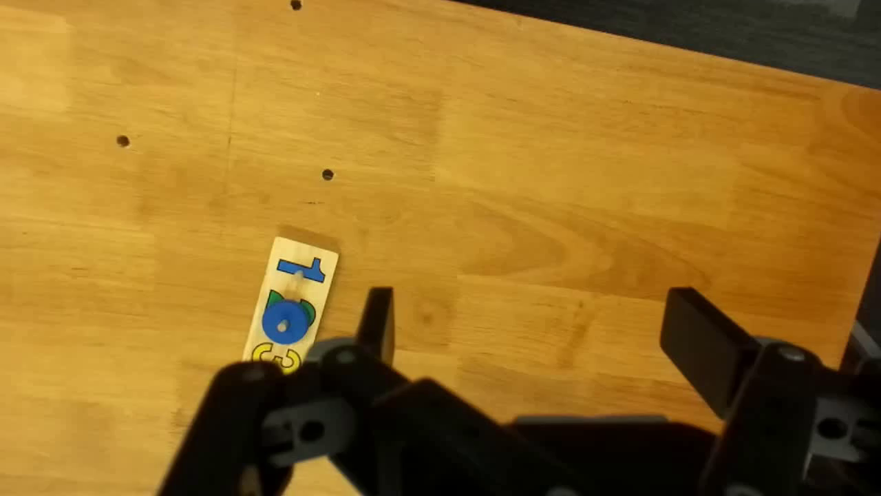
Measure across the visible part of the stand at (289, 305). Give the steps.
Real span ≈ 5.5 cm
Edges: (258, 296), (322, 315)
Span in the image = √((322 − 258)² + (315 − 296)²) = 67 px
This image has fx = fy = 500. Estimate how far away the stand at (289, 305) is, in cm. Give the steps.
Distance from the camera = focal length × real span / span in the image = 500 × 5.5 / 67 = 41.0 cm
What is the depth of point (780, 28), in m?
1.110
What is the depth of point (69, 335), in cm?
42.5
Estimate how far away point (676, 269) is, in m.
0.454
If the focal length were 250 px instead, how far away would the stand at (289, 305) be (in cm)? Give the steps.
Distance from the camera = focal length × real span / span in the image = 250 × 5.5 / 67 = 20.5 cm
